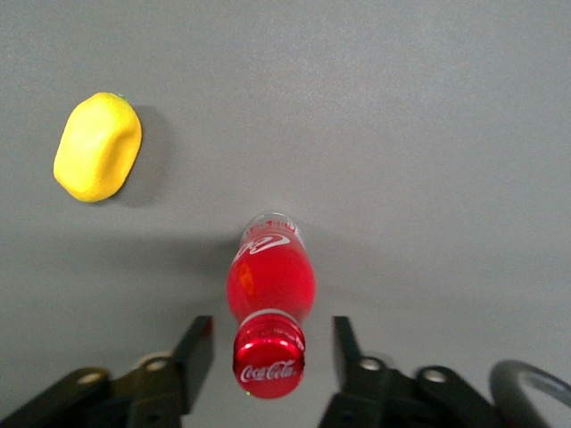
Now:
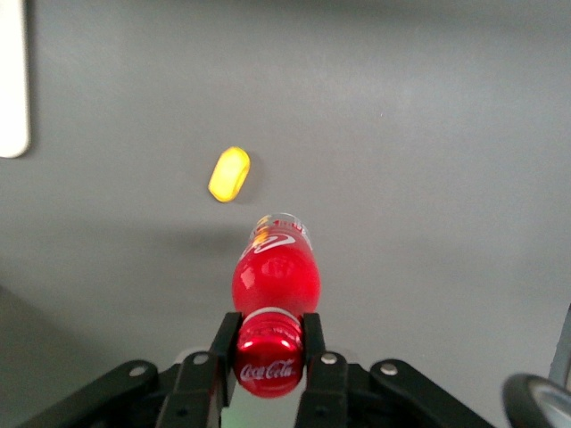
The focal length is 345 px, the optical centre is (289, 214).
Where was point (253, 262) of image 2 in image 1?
moved
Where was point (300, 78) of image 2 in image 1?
out of view
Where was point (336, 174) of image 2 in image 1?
[310, 143]
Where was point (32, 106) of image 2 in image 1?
out of view
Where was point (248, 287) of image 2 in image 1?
moved
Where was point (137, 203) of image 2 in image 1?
out of view
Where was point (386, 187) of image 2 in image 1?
[402, 165]
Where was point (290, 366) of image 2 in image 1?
moved
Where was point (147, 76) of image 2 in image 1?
out of view
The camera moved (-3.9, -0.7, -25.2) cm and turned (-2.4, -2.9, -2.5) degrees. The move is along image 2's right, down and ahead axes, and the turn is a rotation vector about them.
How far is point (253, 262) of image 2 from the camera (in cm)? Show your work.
Same point in image 1: it moved, so can't triangulate
Estimated depth: about 17.9 cm
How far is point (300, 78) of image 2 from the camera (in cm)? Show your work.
Same point in image 1: out of view, so can't triangulate
Estimated depth: about 50.4 cm
